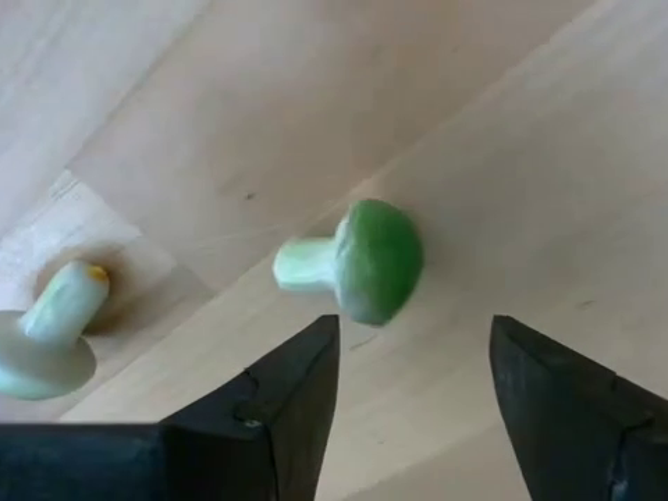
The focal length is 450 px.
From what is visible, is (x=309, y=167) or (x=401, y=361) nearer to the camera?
(x=309, y=167)

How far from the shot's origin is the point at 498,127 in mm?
97

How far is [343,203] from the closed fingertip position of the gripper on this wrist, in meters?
0.036

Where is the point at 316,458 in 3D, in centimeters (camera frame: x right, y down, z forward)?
(-0.3, 4.0, 8.6)

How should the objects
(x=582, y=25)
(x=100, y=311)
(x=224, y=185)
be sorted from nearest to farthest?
(x=582, y=25) < (x=224, y=185) < (x=100, y=311)

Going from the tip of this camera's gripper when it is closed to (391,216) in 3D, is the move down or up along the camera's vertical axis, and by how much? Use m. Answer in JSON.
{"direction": "up", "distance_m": 0.028}

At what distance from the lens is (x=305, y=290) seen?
4.64 inches

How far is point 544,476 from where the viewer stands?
7.5 centimetres

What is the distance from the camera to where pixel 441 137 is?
99mm

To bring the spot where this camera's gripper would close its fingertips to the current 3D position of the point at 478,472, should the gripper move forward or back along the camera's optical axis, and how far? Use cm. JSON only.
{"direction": "forward", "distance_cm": 4.9}

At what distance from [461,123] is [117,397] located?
134 millimetres

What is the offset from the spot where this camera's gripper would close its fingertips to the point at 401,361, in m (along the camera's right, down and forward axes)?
(0.000, 0.013, 0.026)

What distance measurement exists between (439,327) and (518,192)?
44 millimetres

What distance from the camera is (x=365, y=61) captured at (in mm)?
93

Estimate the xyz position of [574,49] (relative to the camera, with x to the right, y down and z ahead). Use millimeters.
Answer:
(49, -41, 88)

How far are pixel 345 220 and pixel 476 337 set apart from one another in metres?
0.054

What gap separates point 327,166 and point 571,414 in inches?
2.78

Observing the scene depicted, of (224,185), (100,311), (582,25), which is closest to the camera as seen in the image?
(582,25)

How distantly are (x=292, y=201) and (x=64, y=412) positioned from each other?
112mm

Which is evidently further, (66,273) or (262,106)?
(66,273)

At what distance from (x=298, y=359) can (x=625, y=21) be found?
9.1cm

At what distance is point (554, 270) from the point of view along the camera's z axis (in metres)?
0.114

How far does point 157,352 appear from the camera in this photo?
0.456ft

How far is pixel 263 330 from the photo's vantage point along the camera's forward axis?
0.131 m

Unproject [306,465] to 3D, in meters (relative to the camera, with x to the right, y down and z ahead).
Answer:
(-0.005, 0.038, 0.079)

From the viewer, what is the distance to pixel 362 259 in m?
0.102

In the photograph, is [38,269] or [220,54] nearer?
[220,54]
